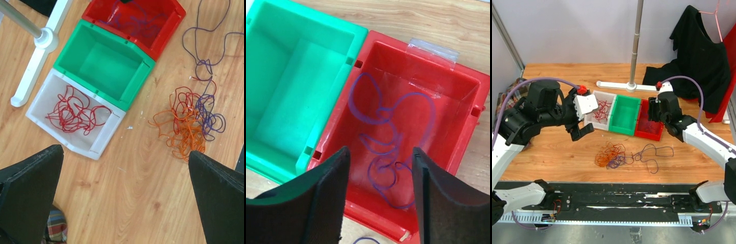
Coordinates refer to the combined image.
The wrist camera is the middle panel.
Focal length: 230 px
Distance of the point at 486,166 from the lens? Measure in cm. About 25.2 centimetres.
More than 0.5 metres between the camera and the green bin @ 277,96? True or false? False
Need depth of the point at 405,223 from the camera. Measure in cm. It's about 23.2 centimetres away.
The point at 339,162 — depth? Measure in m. The depth is 0.118 metres.
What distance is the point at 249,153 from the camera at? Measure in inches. It's roughly 10.2 inches from the lens.
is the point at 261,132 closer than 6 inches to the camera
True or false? False
